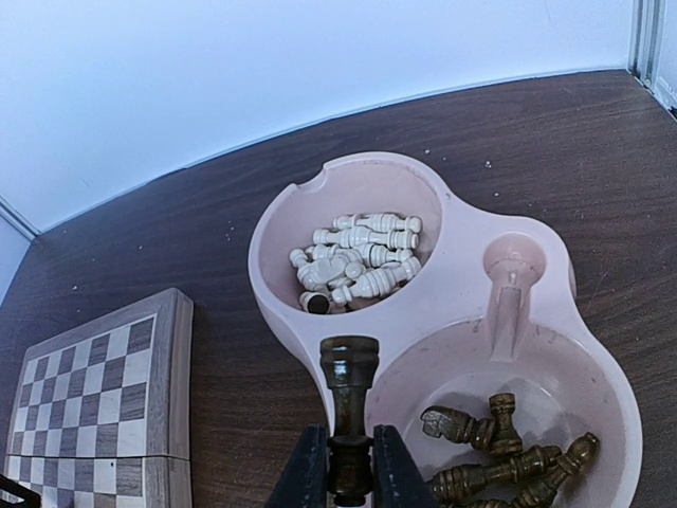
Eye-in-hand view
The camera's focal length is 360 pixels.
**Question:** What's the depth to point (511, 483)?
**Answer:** 14.1cm

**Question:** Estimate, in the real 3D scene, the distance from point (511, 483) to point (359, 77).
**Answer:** 40.7cm

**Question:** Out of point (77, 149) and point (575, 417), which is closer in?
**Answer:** point (575, 417)

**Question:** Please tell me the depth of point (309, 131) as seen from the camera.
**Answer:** 40.4cm

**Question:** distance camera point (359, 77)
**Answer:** 38.5cm

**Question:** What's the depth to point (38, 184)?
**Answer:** 52.5cm

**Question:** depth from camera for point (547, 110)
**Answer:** 29.6cm

